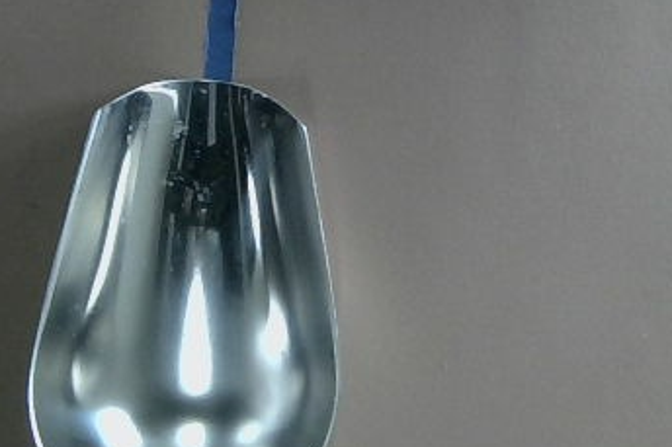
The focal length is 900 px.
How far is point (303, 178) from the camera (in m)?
0.310
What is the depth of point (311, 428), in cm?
29.4
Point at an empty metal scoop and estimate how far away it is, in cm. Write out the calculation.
Position in the image: (178, 340)
Edges: (34, 355), (335, 355)
Size in the image = 335 - 34 = 301 px
Real size ≈ 9.7 cm
Depth = focal length · real size / size in the image = 900 · 9.7 / 301 = 29.0 cm
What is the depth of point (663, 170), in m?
0.328
